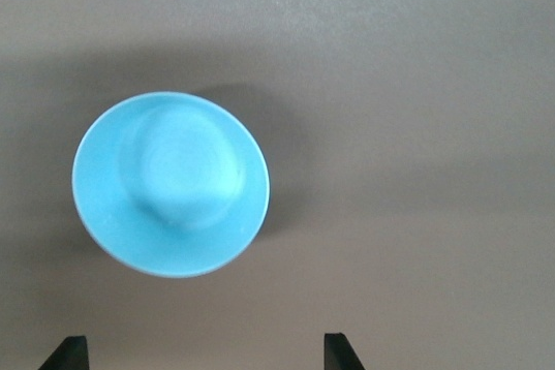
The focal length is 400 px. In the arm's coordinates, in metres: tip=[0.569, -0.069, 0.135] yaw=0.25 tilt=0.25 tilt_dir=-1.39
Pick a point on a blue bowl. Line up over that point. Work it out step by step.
Blue bowl: at (172, 183)
Spot straight below the gripper: (219, 209)
Offset right in the image ≈ -0.034 m
Offset up in the image ≈ 0.020 m
Image right, in the arm's axes = (cos(yaw), sin(yaw)) = (cos(0.25), sin(0.25)) = (0.969, 0.247)
Image up, in the arm's axes = (-sin(yaw), cos(yaw)) = (-0.247, 0.969)
Move = offset right * image right + offset up * image up = -0.034 * (0.969, 0.247) + 0.020 * (-0.247, 0.969) = (-0.038, 0.011) m
New position = tip + move = (0.569, -0.069) + (-0.038, 0.011) = (0.531, -0.058) m
Distance to move = sqrt((-0.038)^2 + 0.011^2) = 0.040 m
Lined up to begin with (within 0.02 m)? 0.040 >= 0.02, so no
